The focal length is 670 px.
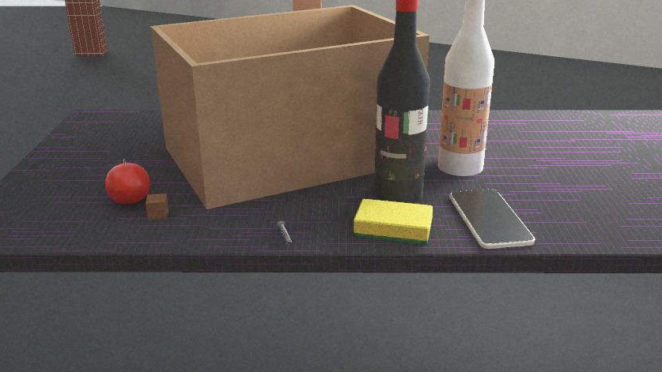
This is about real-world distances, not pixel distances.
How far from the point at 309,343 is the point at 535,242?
2.935 ft

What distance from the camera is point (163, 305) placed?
71.99 inches

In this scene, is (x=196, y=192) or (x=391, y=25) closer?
(x=196, y=192)

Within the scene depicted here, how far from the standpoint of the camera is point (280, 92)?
0.981 metres

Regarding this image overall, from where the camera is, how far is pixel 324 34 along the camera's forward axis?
4.103 ft

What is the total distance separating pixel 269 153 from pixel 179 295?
3.220ft

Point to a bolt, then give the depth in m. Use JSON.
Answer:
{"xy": [284, 232], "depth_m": 0.923}

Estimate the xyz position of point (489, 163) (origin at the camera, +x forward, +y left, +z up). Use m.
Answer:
(1.148, -0.272, 0.039)

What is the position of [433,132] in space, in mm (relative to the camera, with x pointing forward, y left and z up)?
(1275, -196, 103)

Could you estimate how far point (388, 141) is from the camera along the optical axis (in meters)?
0.975

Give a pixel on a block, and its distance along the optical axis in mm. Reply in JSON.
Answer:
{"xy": [156, 206], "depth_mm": 970}

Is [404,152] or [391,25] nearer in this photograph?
[404,152]

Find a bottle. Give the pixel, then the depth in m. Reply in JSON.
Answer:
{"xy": [402, 112], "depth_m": 0.948}

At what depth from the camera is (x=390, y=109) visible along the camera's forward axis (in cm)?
95.3

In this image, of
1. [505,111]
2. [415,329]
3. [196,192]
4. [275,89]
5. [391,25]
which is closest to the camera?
[275,89]

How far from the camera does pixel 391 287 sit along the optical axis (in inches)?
74.51

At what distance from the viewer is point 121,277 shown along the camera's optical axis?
1950 millimetres

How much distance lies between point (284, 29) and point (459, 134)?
1.243 feet

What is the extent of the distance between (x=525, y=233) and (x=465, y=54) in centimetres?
29.2

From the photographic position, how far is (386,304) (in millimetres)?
1823
